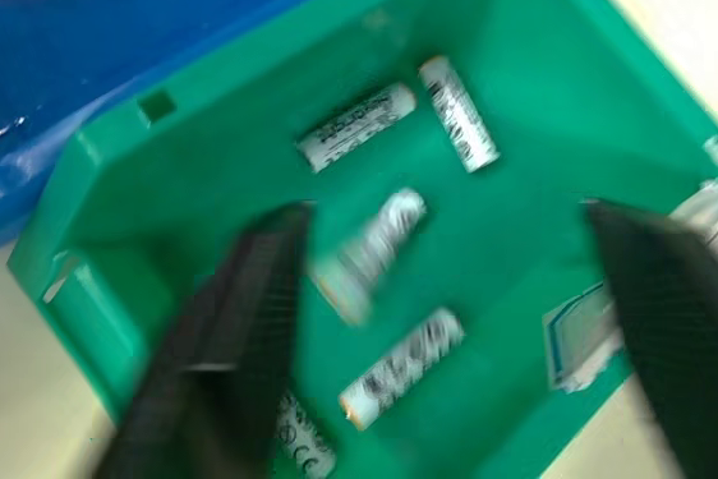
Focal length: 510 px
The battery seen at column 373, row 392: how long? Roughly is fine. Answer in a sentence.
The longest visible dimension of the battery seen at column 373, row 392 is 5 cm.
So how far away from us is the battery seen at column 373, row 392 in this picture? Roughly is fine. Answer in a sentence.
In this image, the depth of the battery seen at column 373, row 392 is roughly 18 cm.
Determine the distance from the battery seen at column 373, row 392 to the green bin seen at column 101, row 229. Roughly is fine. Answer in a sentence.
Taking depth into account, the battery seen at column 373, row 392 and the green bin seen at column 101, row 229 are 11 cm apart.
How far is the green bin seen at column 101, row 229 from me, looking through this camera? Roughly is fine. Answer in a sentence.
In camera coordinates, the green bin seen at column 101, row 229 has a depth of 12 cm.
